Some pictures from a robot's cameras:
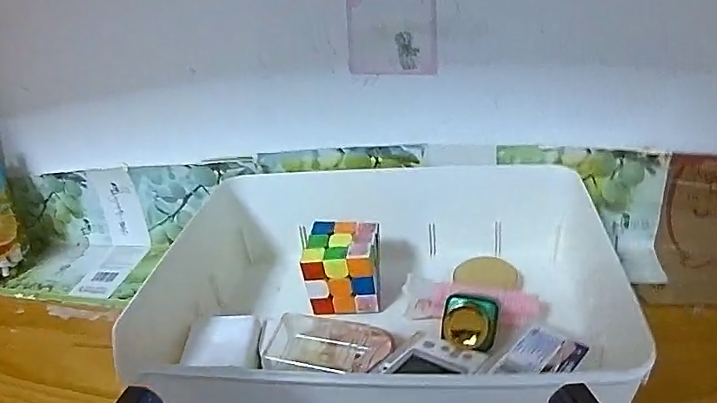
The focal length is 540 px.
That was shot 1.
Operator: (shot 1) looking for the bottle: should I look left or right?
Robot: Right
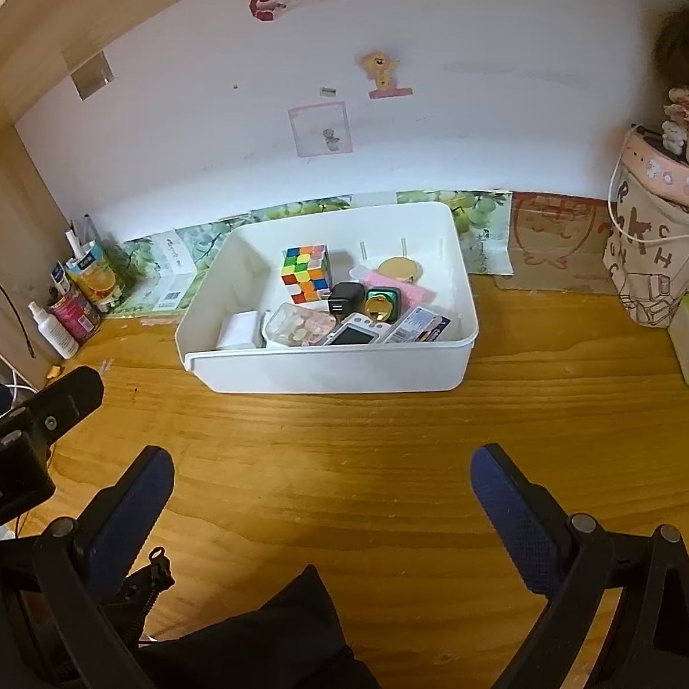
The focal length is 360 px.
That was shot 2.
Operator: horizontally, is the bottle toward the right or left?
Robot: Left
